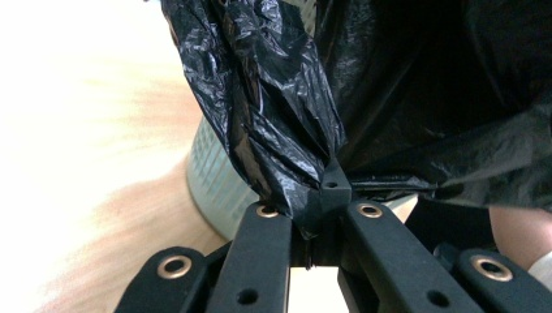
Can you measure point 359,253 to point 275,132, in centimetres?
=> 3.9 cm
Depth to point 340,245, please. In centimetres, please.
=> 8.5 cm
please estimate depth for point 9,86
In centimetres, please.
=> 24.9 cm
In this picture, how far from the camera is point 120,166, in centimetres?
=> 25.5 cm
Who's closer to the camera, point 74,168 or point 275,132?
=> Point 275,132
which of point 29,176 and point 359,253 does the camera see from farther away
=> Point 29,176
